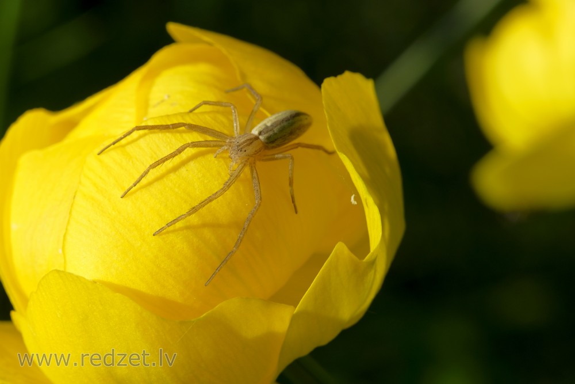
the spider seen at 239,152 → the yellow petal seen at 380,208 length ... 1.7 cm
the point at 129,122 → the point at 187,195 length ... 1.1 cm
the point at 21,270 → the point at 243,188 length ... 2.2 cm
